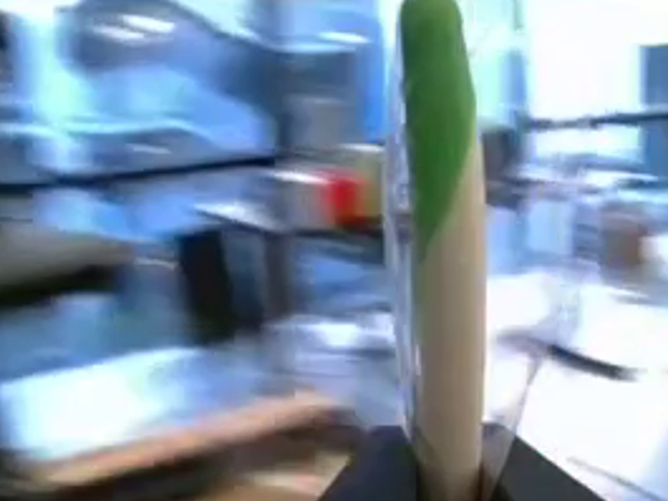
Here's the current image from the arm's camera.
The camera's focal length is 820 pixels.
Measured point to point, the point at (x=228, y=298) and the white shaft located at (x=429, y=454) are 379 cm apart.
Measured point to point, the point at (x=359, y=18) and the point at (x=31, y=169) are 174 cm apart.
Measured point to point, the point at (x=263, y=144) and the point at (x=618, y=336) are 189 cm apart.
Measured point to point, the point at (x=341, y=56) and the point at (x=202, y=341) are 156 cm apart.
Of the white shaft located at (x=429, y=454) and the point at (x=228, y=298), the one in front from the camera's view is the white shaft located at (x=429, y=454).
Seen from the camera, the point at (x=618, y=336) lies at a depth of 357 cm.
